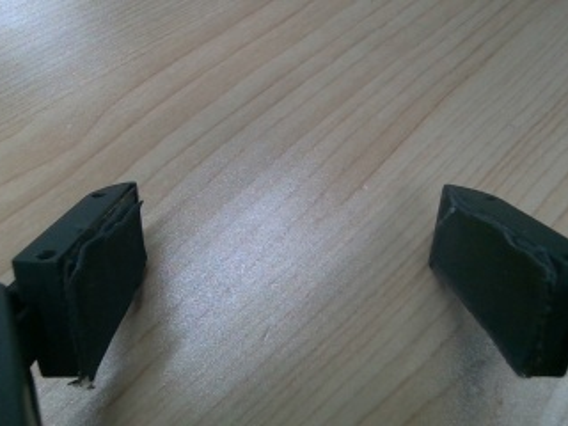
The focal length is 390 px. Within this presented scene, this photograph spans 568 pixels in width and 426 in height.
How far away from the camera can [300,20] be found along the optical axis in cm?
14.5

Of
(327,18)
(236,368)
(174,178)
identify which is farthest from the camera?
(327,18)

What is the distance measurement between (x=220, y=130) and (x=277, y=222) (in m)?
0.04

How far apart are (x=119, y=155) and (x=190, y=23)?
0.198 ft

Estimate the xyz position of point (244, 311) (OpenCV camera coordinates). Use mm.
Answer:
(-10, 25, 98)

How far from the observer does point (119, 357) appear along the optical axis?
0.300 feet

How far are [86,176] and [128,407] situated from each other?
65 millimetres

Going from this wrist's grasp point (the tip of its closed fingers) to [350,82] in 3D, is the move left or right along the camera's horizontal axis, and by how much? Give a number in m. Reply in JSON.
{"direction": "right", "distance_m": 0.018}

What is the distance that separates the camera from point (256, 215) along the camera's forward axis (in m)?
0.11

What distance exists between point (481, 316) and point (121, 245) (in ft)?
0.24

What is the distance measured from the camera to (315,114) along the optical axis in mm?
126

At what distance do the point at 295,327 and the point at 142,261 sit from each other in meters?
0.04

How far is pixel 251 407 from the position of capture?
8.9 centimetres

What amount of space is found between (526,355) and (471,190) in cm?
3.3

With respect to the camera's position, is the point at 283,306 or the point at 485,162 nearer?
the point at 283,306

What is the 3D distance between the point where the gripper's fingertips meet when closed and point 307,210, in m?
0.004

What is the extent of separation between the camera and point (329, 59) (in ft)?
0.45

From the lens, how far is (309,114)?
12.6cm

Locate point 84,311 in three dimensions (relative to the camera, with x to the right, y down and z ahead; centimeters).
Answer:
(-3.5, 1.7, 6.6)

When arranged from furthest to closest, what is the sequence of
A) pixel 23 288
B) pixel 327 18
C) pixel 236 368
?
1. pixel 327 18
2. pixel 236 368
3. pixel 23 288

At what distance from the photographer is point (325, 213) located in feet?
0.36

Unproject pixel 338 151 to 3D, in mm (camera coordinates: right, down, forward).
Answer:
(17, -19, 121)

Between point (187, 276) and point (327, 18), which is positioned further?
point (327, 18)

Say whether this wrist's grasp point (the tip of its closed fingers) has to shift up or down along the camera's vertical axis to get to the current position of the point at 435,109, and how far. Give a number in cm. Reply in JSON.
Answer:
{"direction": "up", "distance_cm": 3.7}

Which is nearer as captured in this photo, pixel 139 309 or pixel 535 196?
pixel 139 309

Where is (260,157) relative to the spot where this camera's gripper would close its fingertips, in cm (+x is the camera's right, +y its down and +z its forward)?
(-1.2, -1.9, 0.6)

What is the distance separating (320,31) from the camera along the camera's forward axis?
14.3 cm
